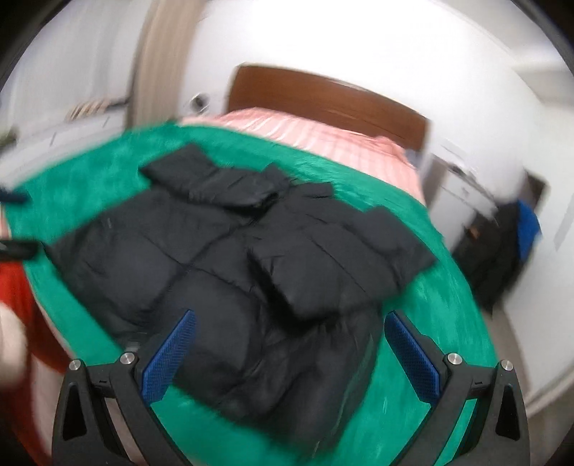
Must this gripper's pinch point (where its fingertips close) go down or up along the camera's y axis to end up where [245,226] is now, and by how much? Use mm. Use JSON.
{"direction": "up", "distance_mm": 70}

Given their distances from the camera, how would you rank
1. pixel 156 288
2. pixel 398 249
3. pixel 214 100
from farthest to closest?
pixel 214 100, pixel 398 249, pixel 156 288

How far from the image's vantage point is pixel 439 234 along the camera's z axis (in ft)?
2.40

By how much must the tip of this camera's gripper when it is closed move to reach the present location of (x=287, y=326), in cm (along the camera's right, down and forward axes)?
(-0.4, 4.8, 9.6)

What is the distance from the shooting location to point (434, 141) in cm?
150.2

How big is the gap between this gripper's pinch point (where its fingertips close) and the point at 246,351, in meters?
0.10

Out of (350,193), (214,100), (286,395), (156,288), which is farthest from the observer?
(214,100)

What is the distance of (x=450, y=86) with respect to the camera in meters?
1.16

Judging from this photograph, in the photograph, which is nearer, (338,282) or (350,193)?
(338,282)

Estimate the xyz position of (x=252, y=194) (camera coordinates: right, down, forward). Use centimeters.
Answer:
(-7.6, -10.3, 43.1)

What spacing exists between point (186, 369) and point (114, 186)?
0.51 metres

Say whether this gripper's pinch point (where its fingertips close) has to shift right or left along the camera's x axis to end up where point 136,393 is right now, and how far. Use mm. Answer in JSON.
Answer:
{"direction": "left", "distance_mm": 49}

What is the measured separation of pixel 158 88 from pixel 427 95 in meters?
2.42

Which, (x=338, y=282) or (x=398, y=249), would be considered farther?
(x=398, y=249)

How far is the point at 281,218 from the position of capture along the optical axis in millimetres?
444

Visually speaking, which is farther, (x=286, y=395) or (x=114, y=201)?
(x=114, y=201)

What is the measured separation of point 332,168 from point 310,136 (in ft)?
1.79

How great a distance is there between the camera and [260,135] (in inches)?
49.59

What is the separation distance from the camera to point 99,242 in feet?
0.79

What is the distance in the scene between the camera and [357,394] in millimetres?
158

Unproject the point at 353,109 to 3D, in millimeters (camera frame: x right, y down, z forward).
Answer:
(504, -1087, 1494)

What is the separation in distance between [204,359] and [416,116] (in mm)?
2023

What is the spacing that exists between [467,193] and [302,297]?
1758 mm

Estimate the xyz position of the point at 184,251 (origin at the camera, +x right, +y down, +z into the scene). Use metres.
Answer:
(-0.138, 0.008, 0.267)

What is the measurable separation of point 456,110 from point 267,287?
85.93 inches

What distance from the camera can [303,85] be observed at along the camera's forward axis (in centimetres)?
148.8

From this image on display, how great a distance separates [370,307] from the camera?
239 mm
